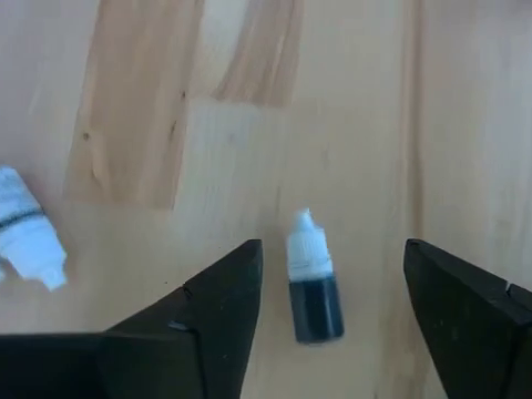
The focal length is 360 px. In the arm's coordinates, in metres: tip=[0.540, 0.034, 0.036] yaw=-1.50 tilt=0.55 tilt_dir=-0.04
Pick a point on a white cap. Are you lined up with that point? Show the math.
White cap: at (309, 252)
Spot straight below the gripper: (332, 261)
Gap right in the image ≈ -0.008 m
Gap up in the image ≈ 0.003 m
Image right, in the arm's axes = (cos(yaw), sin(yaw)) = (cos(-1.50), sin(-1.50)) = (0.071, -0.997)
Image up, in the arm's axes = (-sin(yaw), cos(yaw)) = (0.997, 0.071)
Move = gap right * image right + gap up * image up = -0.008 * (0.071, -0.997) + 0.003 * (0.997, 0.071) = (0.002, 0.008) m
Target = tip + move = (0.540, 0.034) + (0.002, 0.008) = (0.542, 0.042) m
Distance to move = sqrt(0.002^2 + 0.008^2) = 0.008 m
Lined up (within 0.02 m)? 0.008 < 0.02, so yes
